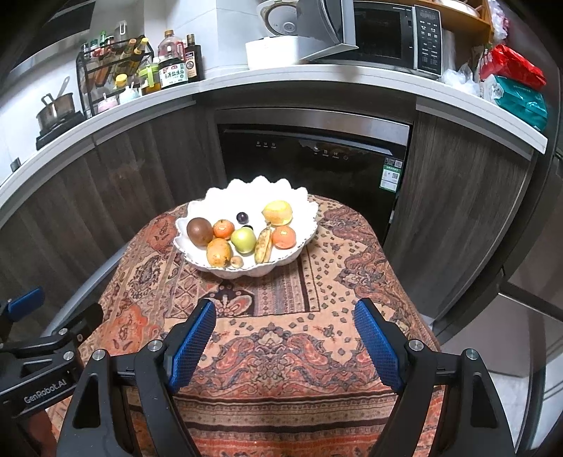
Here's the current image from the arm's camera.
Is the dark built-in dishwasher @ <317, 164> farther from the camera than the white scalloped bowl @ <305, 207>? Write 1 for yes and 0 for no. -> 1
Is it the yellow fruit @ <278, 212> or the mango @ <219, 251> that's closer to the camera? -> the mango
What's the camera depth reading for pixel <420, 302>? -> 654mm
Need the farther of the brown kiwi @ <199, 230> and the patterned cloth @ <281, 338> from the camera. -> the brown kiwi
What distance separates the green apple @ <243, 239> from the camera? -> 384mm
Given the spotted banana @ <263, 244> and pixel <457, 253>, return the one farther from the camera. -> pixel <457, 253>
